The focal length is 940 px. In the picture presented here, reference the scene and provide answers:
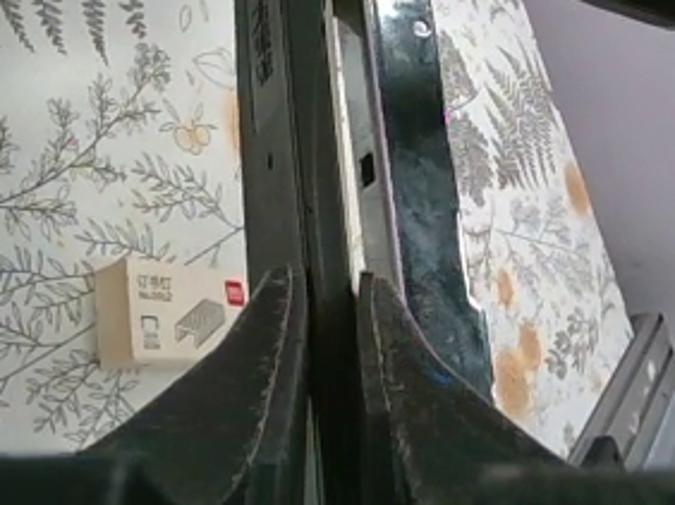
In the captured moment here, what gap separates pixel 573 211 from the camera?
2.174 feet

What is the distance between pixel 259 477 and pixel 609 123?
2.270 ft

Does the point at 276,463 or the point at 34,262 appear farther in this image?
the point at 34,262

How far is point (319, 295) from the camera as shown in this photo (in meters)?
0.14

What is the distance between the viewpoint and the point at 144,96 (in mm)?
320

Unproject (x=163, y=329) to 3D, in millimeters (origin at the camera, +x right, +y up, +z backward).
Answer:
(-52, -22, -283)

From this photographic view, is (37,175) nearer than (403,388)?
No

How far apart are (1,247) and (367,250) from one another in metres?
0.14

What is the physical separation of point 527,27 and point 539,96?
0.182 ft

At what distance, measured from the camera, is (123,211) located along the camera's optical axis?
0.30 m

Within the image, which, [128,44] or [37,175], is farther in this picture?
[128,44]

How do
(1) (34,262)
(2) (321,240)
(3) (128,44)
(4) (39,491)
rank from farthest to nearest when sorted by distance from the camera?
(3) (128,44)
(1) (34,262)
(2) (321,240)
(4) (39,491)

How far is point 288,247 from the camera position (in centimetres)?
15.0

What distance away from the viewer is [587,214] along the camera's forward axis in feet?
2.26

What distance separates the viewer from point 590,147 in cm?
73.5

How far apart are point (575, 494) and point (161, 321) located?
0.26 metres

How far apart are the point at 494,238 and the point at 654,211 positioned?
25.1cm

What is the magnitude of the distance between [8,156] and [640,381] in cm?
54.5

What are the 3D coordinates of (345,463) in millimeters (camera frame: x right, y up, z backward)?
(1, -30, -137)

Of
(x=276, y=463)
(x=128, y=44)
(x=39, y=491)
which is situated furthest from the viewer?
(x=128, y=44)

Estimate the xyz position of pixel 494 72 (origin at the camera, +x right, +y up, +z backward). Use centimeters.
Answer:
(10.1, 11.6, -59.7)

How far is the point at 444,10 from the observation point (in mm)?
551

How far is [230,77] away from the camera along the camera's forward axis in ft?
1.19
